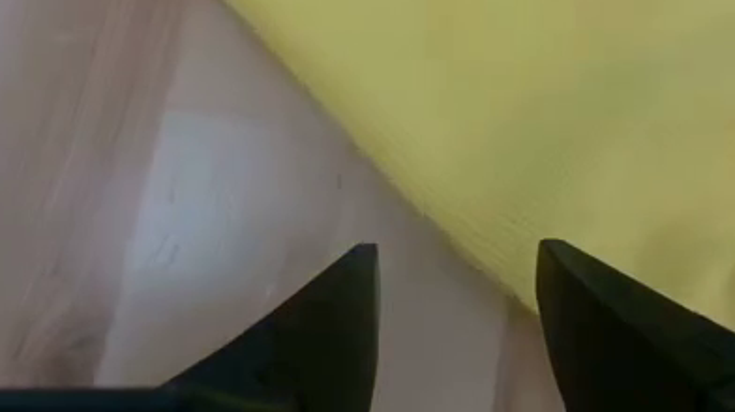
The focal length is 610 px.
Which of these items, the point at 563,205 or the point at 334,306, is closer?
the point at 334,306

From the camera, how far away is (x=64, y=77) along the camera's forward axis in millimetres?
142

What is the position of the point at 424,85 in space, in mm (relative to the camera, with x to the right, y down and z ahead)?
(14, -30, 147)

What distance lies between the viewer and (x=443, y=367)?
0.463 feet

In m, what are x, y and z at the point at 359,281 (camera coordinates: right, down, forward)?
(-0.001, 0.011, 0.089)

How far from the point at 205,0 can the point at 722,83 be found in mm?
132

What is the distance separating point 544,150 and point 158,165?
9.1 centimetres

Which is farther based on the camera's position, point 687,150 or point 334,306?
point 687,150

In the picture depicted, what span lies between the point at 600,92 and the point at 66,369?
13.9 centimetres

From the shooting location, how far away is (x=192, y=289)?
13.9 cm

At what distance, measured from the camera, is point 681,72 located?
0.149 metres

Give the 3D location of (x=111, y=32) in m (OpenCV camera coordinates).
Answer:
(-0.060, -0.041, 0.144)

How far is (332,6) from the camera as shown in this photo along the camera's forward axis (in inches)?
5.80

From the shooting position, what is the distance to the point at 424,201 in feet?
0.470

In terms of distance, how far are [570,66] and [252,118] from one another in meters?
0.080

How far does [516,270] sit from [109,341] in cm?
9.2

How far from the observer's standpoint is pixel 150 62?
0.144 meters

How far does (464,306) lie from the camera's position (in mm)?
143

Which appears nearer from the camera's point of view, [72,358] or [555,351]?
[555,351]

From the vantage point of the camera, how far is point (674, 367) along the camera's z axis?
0.202ft

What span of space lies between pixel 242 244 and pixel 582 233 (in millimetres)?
79
